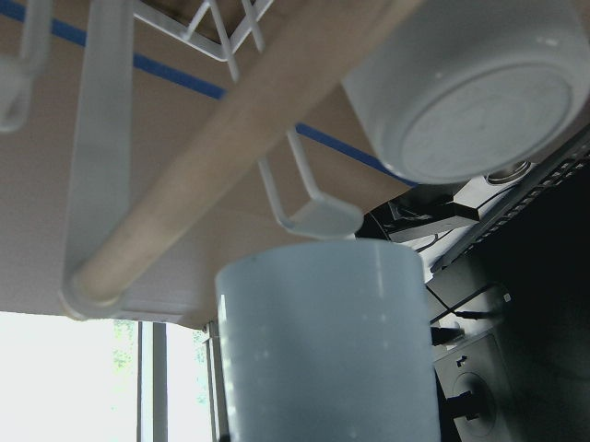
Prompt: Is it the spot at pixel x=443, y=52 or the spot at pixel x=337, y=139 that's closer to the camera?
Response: the spot at pixel x=443, y=52

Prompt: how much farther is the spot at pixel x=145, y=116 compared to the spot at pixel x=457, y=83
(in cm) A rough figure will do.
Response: 19 centimetres

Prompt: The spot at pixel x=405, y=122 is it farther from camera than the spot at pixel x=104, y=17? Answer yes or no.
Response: no

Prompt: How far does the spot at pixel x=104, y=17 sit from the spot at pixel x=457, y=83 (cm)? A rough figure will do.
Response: 17 centimetres

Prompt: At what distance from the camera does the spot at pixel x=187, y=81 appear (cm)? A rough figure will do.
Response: 27 centimetres

